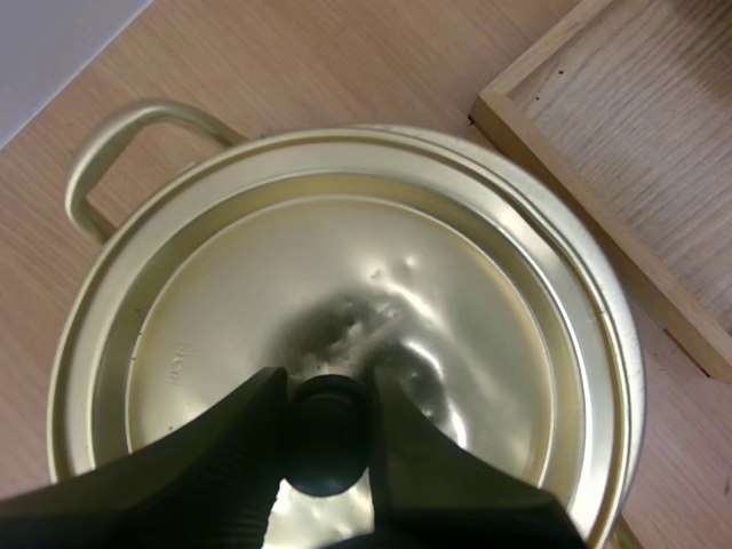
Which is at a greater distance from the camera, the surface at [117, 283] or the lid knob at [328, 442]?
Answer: The surface at [117, 283] lies farther out.
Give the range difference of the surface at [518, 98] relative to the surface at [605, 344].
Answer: Approximately 6.2 cm.
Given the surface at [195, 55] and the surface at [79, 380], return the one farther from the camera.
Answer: The farther one is the surface at [195, 55].
